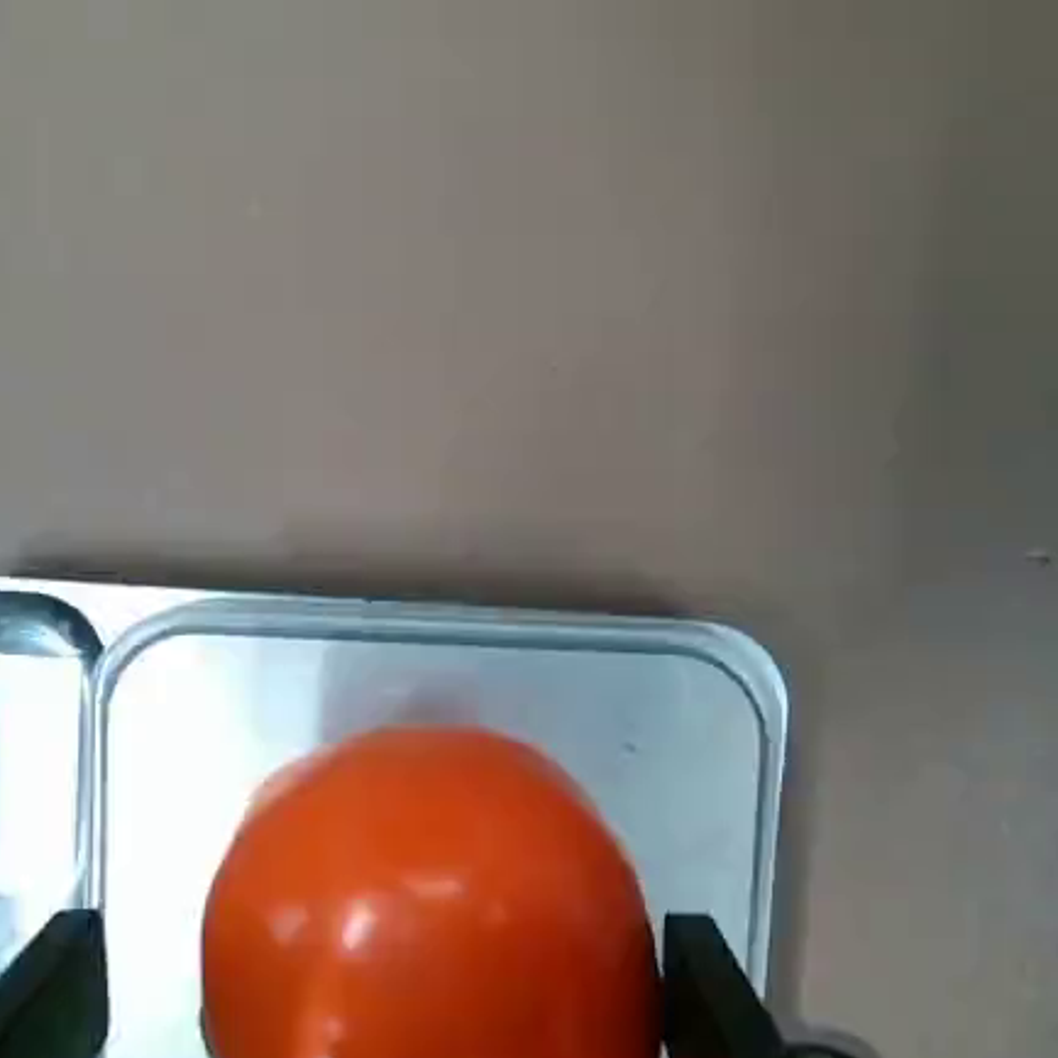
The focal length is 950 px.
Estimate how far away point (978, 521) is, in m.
0.229
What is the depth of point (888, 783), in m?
0.233
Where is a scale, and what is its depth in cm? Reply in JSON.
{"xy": [690, 734], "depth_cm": 20.5}
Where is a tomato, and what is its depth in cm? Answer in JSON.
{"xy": [428, 939], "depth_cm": 12.3}
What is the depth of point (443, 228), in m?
0.225
